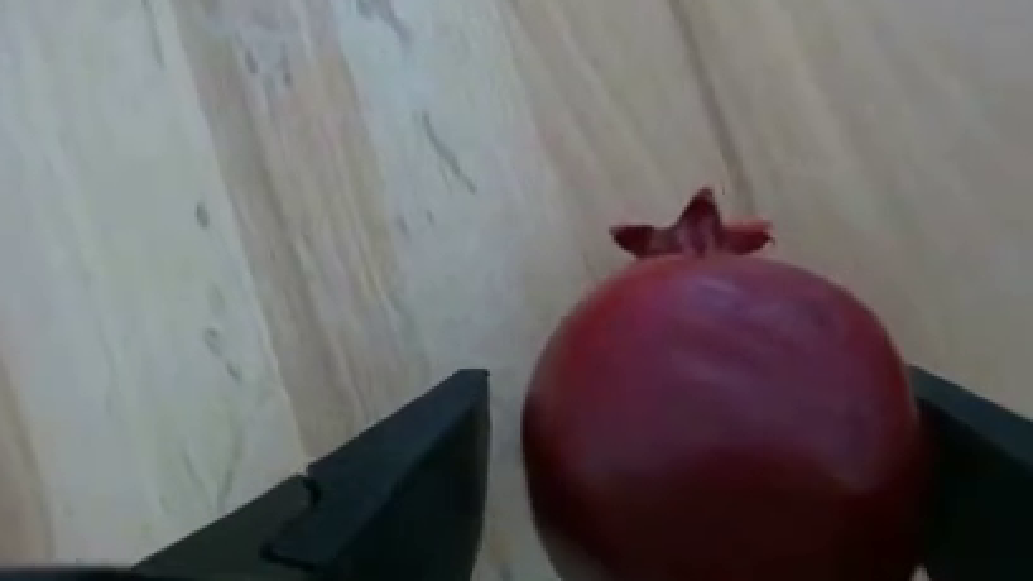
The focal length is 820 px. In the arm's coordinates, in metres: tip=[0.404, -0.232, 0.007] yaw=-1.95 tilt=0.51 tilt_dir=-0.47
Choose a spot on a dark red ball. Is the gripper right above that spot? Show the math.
Dark red ball: pixel (726, 471)
Spot straight below the gripper: (683, 395)
Offset right in the image ≈ 0.001 m
Offset up in the image ≈ -0.007 m
Image right, in the arm's axes = (cos(yaw), sin(yaw)) = (cos(-1.95), sin(-1.95)) = (-0.370, -0.929)
Image up, in the arm's axes = (-sin(yaw), cos(yaw)) = (0.929, -0.370)
Move = offset right * image right + offset up * image up = 0.001 * (-0.370, -0.929) + (-0.007) * (0.929, -0.370) = (-0.007, 0.002) m
Goal = tip + move = (0.404, -0.232) + (-0.007, 0.002) = (0.397, -0.230) m
Length of the move = sqrt((-0.007)^2 + 0.002^2) = 0.007 m
Lined up (within 0.02 m)? 0.007 < 0.02, so yes
